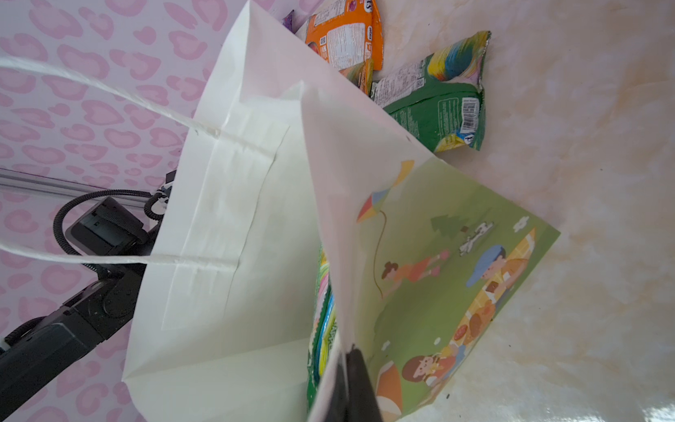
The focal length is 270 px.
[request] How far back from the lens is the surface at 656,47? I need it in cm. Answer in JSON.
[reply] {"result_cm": 23.0}
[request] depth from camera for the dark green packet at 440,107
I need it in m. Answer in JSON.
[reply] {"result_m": 0.297}
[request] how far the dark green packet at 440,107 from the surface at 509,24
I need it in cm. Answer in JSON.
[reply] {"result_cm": 12.4}
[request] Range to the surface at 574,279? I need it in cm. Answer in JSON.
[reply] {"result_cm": 24.1}
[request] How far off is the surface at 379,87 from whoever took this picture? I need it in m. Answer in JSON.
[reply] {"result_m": 0.367}
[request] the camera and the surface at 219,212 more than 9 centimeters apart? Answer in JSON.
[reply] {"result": true}
